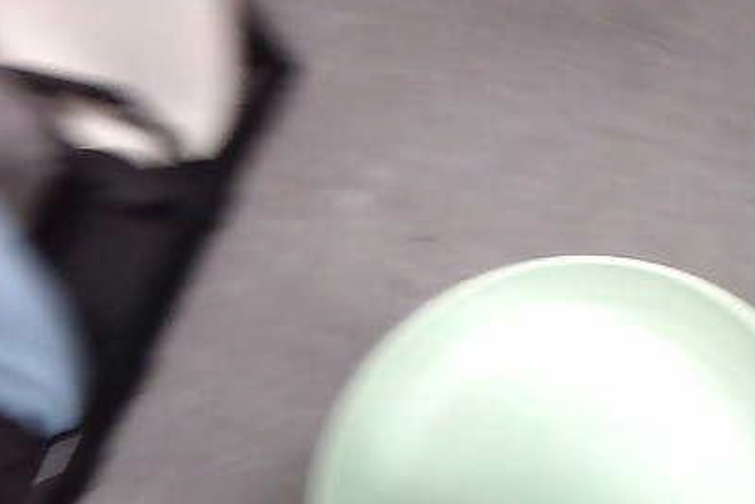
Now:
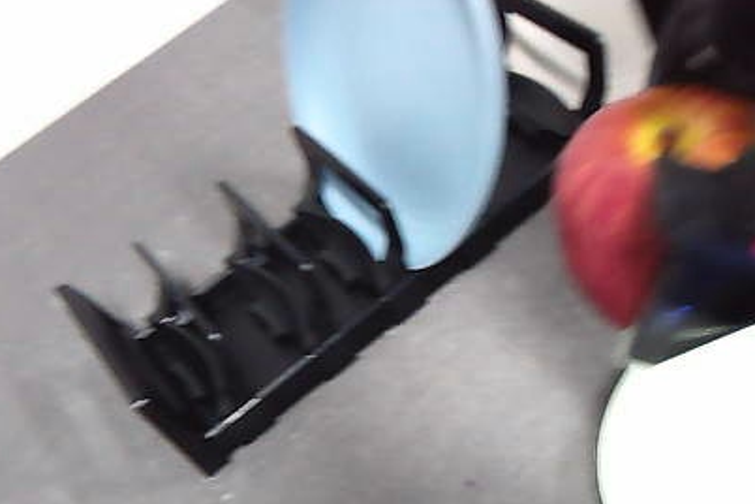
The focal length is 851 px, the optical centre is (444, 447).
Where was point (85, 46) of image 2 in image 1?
out of view
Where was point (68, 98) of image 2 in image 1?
out of view
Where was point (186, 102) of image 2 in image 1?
out of view
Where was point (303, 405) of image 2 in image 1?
out of view
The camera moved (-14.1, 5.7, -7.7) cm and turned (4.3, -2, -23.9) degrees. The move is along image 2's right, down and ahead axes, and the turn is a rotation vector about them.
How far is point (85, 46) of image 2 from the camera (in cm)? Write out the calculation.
In image 1: out of view, so can't triangulate
Depth ≈ 71.5 cm
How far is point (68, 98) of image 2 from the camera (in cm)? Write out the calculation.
In image 1: out of view, so can't triangulate
Depth ≈ 73.3 cm
